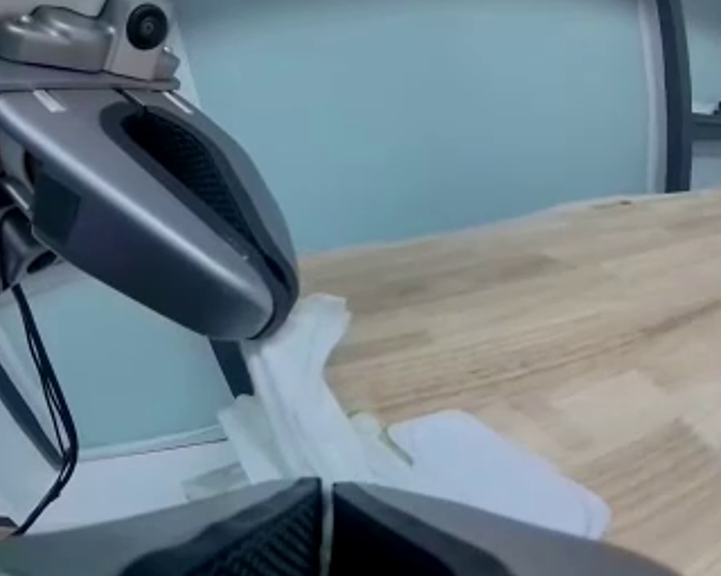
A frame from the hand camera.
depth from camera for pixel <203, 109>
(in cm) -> 79.7 cm
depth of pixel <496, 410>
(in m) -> 0.217 m
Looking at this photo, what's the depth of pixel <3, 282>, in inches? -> 4.0 in
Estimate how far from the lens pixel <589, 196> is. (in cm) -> 109.9 cm
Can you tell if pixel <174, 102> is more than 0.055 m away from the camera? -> yes
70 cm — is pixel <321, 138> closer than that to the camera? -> no
